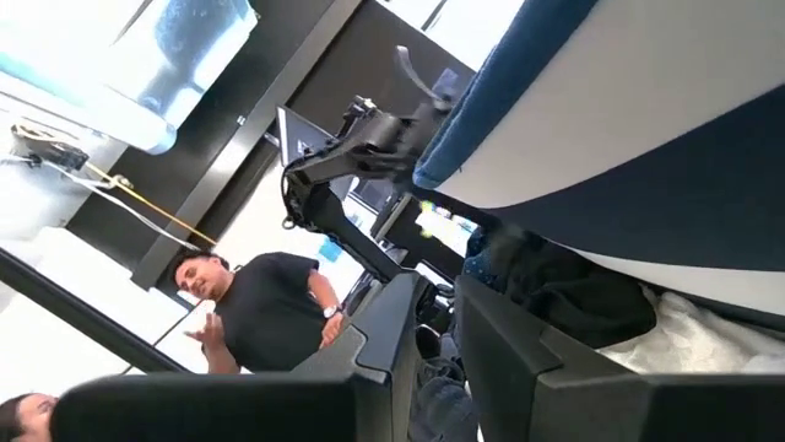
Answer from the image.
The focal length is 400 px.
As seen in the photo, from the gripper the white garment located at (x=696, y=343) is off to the right.
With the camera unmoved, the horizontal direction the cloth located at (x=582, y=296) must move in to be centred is left.
